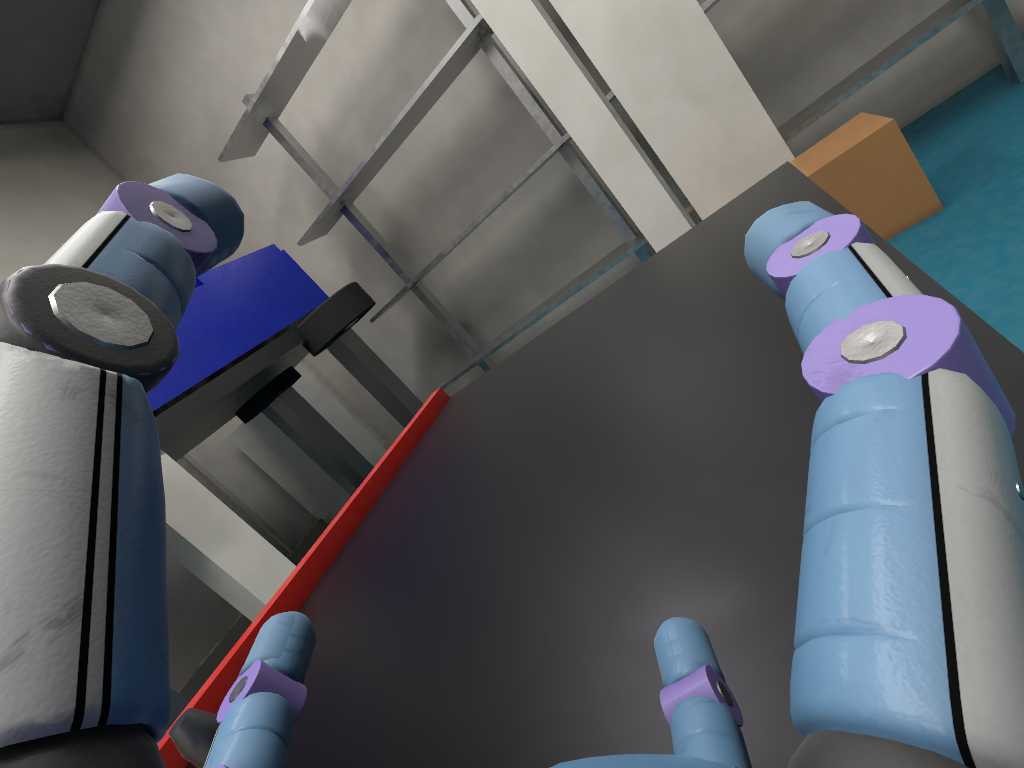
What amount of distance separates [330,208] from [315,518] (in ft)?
9.38

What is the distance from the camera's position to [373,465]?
472.2 centimetres

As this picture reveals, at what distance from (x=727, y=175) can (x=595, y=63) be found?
3.197 ft

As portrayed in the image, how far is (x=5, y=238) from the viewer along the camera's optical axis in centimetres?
403.2

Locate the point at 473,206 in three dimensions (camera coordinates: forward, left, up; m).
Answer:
(4.164, 0.319, 1.472)

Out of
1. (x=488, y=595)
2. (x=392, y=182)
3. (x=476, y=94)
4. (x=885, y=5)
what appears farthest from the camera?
(x=392, y=182)

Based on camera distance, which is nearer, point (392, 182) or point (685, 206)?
point (685, 206)

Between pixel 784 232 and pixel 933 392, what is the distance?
67 mm

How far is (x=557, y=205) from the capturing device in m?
3.97

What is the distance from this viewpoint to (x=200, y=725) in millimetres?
199

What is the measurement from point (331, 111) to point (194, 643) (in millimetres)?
4228

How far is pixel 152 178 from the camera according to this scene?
4.92 m

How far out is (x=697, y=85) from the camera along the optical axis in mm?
2713

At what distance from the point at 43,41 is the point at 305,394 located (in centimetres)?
351.3

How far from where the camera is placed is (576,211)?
395.3 cm

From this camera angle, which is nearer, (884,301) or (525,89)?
(884,301)

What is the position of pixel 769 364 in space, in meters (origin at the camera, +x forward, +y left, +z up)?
(0.438, -0.225, 0.017)

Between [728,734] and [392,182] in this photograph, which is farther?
[392,182]

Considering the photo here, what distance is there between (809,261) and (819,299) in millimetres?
15

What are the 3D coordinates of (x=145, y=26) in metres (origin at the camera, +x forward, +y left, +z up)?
(4.168, 3.042, 2.967)

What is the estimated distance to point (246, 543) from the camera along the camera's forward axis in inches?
92.24

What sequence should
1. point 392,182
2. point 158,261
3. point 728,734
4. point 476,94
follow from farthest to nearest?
1. point 392,182
2. point 476,94
3. point 728,734
4. point 158,261

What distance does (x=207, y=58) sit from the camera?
4158 mm
